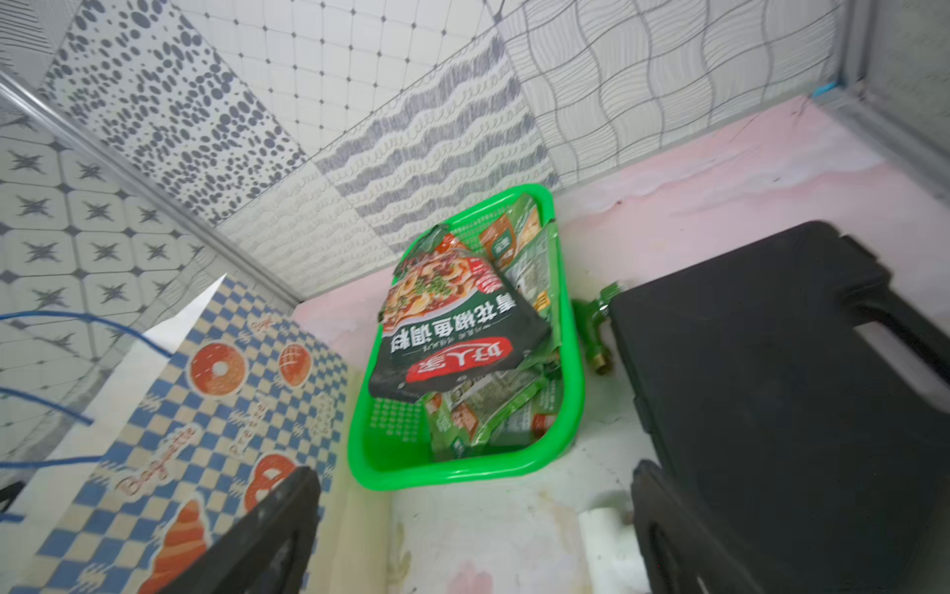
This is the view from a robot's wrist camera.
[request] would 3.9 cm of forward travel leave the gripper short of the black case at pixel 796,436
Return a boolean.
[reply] true
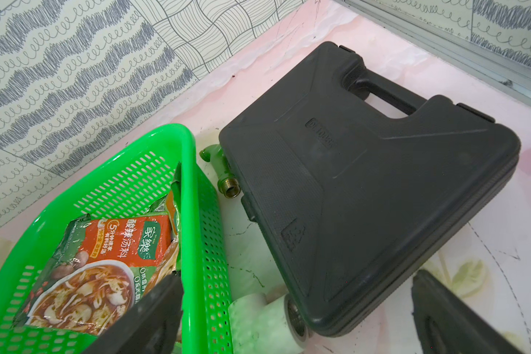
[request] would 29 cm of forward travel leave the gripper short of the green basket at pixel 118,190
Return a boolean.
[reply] false
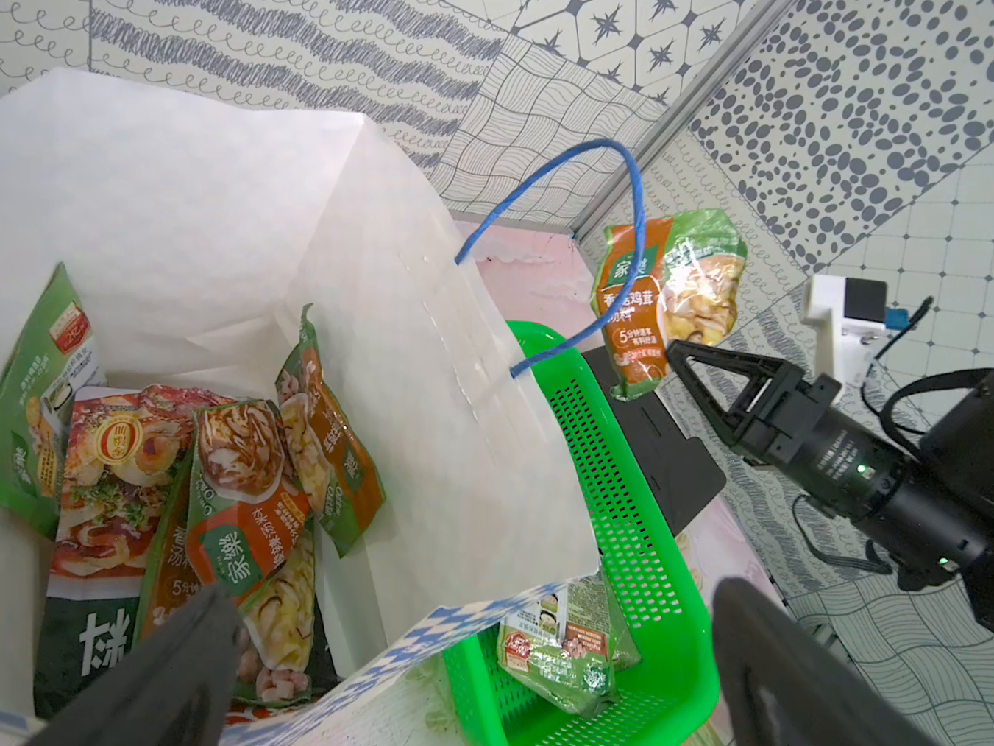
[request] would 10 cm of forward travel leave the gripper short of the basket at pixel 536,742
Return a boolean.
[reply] true
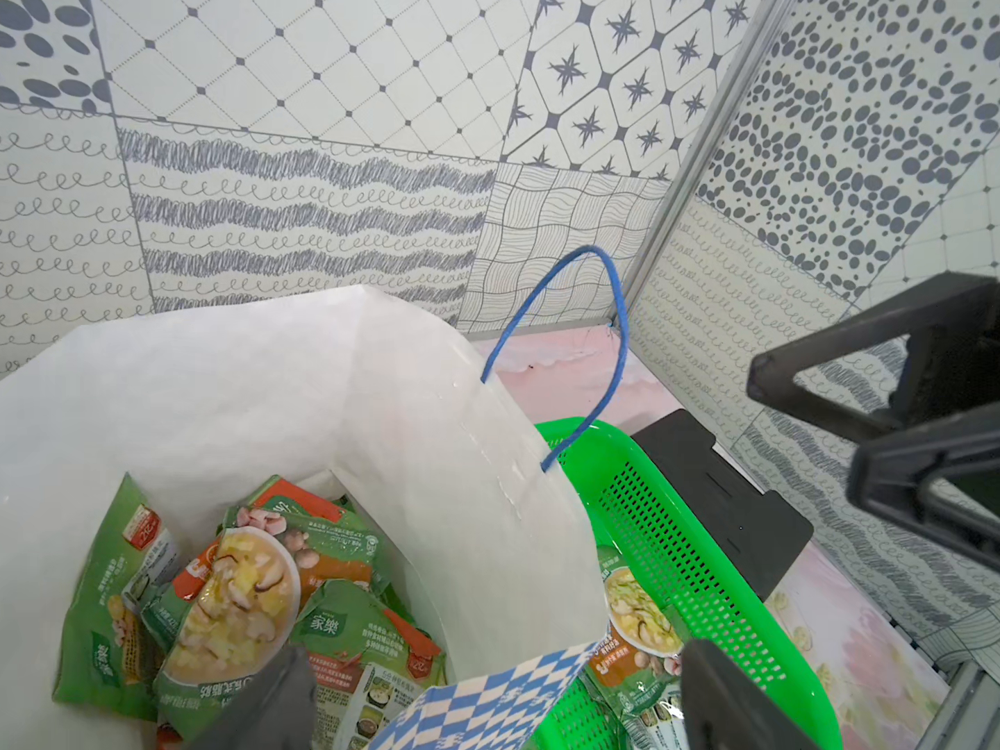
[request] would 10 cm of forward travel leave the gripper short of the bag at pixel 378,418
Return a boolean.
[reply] true
